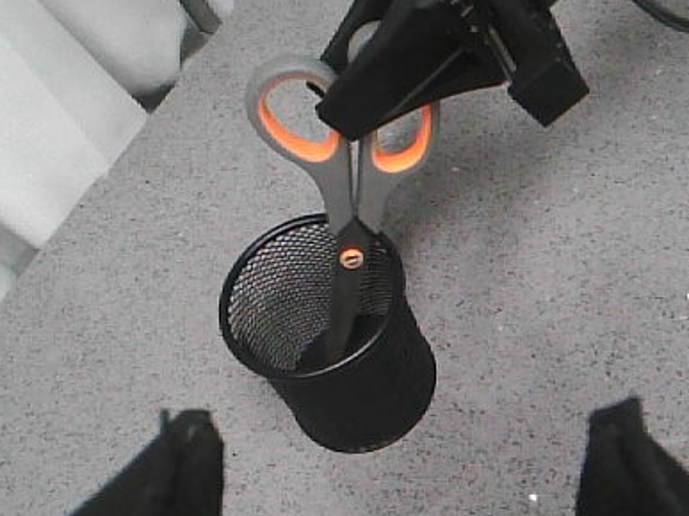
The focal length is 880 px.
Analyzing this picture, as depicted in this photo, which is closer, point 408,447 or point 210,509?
point 210,509

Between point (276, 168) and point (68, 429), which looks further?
point (276, 168)

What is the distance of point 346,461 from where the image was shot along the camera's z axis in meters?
0.455

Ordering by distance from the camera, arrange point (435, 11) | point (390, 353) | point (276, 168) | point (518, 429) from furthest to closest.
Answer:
1. point (276, 168)
2. point (518, 429)
3. point (390, 353)
4. point (435, 11)

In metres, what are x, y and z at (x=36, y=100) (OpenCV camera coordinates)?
(-0.184, -0.095, 0.542)

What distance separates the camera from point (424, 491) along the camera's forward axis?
43.5 cm

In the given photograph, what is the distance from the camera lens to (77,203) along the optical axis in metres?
0.608

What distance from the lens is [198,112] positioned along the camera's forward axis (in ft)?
2.083

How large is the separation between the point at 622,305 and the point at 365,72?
9.05 inches

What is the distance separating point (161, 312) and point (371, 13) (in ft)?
0.913

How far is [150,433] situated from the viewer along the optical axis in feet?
1.632

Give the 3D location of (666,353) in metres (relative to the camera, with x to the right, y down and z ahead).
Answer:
(0.164, 0.049, 0.442)

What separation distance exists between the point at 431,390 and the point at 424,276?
7.5 centimetres

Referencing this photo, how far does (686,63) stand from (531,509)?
0.302 meters

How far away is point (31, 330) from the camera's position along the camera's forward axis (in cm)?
56.1

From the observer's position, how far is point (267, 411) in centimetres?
48.4

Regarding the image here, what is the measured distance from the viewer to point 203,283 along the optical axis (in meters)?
0.547

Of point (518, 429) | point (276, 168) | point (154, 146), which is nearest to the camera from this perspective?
point (518, 429)

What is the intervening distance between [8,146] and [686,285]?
399 millimetres

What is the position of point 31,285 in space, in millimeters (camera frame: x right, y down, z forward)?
(-200, 17, 582)

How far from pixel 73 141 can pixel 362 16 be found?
0.311 metres

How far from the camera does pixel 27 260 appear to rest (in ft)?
1.970
